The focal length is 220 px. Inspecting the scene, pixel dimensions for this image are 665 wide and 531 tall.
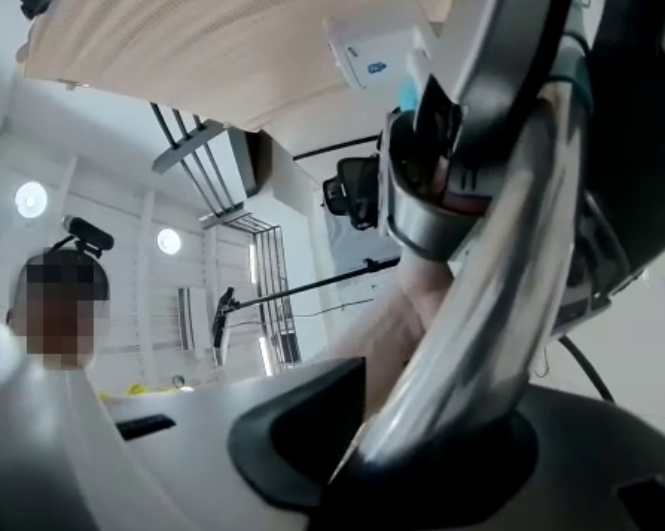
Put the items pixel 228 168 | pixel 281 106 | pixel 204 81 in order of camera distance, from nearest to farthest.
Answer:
1. pixel 204 81
2. pixel 281 106
3. pixel 228 168

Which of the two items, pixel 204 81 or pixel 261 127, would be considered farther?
pixel 261 127

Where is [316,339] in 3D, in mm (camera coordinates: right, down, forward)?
(-293, 1228, 3717)

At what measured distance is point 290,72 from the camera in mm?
1130

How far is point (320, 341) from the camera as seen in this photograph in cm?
367.9

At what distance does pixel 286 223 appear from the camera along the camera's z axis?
4.087 meters

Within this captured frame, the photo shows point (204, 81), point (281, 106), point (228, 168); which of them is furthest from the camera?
point (228, 168)

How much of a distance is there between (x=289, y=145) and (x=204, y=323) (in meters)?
4.157

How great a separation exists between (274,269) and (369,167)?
10.864 ft

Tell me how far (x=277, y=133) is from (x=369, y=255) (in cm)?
173.5

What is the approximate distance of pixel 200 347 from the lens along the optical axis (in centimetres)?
441.5

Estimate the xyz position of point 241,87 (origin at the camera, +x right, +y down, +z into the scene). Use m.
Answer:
(-0.625, -1.082, 1.170)

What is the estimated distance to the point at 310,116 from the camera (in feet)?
5.740

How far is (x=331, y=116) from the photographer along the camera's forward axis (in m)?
1.777

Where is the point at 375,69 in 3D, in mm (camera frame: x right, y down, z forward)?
(119, -707, 633)

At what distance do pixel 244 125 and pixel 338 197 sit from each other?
106.5 cm

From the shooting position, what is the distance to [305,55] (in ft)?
3.243

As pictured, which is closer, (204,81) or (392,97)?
(204,81)

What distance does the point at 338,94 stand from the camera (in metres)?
1.462

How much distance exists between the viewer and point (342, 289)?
2.974 m

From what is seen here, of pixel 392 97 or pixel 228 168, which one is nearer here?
pixel 392 97

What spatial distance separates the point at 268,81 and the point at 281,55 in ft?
0.838

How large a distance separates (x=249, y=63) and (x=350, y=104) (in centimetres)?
94.0
